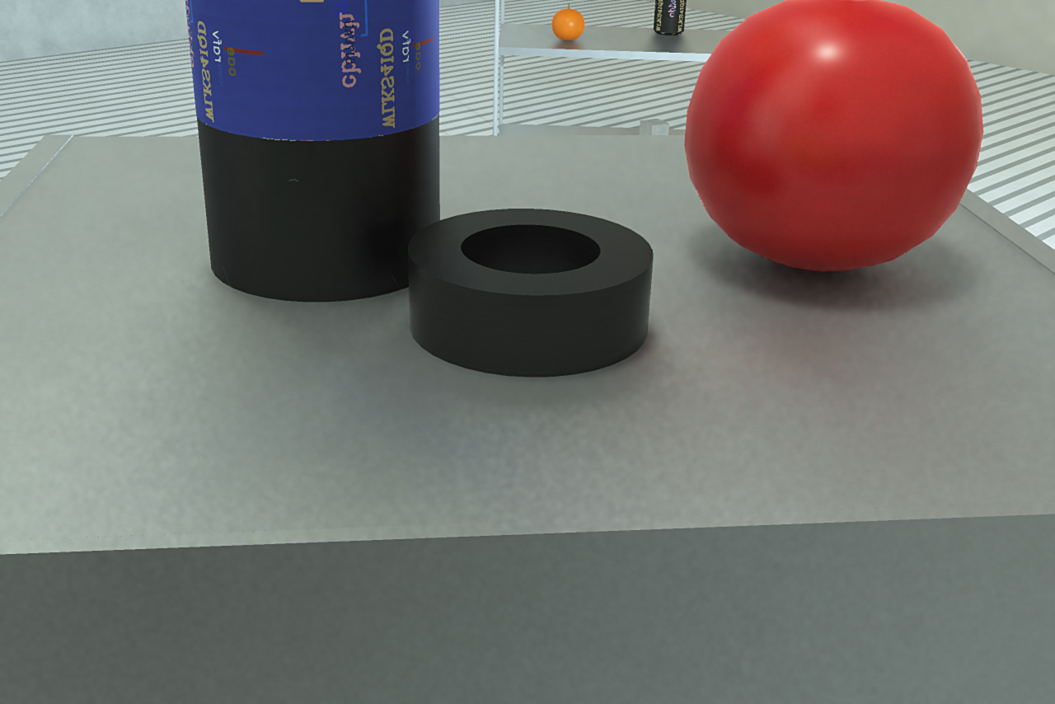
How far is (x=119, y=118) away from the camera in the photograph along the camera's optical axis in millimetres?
2475

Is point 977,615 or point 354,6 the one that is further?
point 354,6

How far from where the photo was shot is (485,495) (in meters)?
0.211

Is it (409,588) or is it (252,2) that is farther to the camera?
(252,2)

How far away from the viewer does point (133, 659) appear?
0.203m

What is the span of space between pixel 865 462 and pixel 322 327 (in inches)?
4.91

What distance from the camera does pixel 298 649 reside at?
0.206 metres

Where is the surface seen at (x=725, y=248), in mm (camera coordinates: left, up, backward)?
(-55, 29, -329)

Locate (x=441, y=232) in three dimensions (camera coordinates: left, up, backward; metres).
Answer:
(0.020, 0.028, -0.278)

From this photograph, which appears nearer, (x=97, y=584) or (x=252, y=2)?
(x=97, y=584)

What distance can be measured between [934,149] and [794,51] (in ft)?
0.131

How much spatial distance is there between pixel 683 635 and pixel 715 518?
0.078ft

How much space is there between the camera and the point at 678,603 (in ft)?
0.690

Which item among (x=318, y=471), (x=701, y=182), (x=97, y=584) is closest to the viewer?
(x=97, y=584)

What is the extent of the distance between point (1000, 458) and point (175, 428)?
6.28 inches

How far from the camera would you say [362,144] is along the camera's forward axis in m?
0.274

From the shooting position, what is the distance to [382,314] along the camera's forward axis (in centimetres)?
28.2

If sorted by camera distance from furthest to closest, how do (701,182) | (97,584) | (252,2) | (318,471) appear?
(701,182) > (252,2) > (318,471) > (97,584)

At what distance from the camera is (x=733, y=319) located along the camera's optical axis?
0.934ft

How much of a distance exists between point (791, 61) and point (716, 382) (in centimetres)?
8.2

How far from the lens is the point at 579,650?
0.697ft

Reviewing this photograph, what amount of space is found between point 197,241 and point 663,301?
0.128 metres

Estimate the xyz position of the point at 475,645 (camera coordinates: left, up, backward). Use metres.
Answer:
(0.009, -0.052, -0.210)
